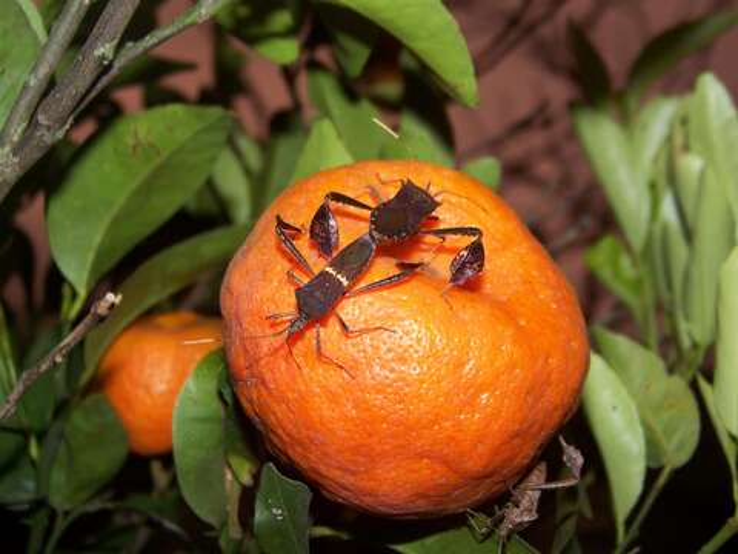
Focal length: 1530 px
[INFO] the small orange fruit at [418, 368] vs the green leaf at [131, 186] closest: the small orange fruit
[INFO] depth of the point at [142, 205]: 31 centimeters
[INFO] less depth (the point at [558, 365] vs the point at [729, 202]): the point at [558, 365]
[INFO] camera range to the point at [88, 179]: 30 centimeters
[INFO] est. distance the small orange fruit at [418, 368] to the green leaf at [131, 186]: 10 centimeters
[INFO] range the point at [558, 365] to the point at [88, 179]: 11 centimeters
